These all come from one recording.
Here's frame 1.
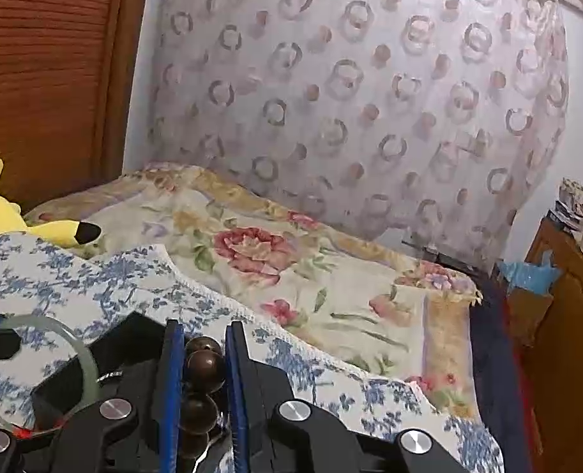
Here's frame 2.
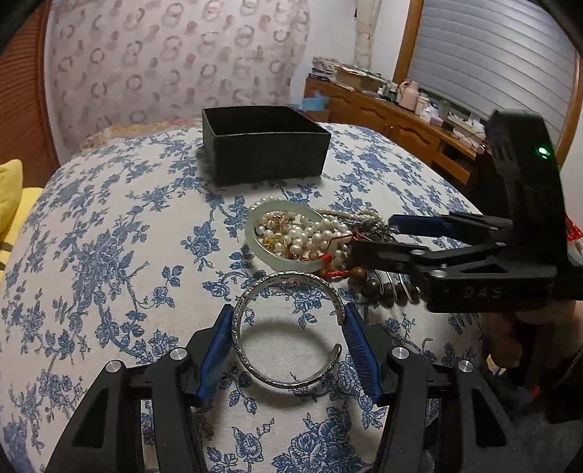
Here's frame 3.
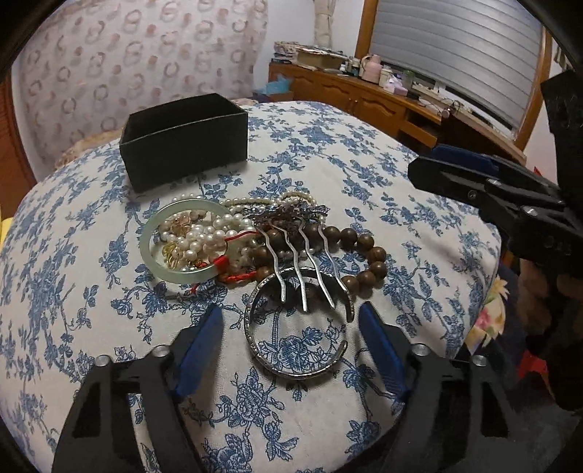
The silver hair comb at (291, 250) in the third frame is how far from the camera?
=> 14.5 cm
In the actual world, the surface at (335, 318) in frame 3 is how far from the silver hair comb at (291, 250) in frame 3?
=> 5.1 cm
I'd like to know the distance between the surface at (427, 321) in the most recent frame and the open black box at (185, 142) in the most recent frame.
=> 25.0 cm
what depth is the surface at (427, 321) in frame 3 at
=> 13.3 cm
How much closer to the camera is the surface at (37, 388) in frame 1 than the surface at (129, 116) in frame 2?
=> 122.9 cm
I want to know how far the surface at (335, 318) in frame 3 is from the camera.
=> 13.1 cm
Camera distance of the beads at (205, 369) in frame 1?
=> 10.3 cm
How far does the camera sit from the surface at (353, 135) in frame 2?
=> 44.0 cm
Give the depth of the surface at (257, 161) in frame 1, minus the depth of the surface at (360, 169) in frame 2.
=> 184.9 cm
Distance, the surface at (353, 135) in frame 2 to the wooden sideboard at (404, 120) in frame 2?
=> 115.2 cm
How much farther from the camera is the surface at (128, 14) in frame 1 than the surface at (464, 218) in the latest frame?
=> 92.6 cm
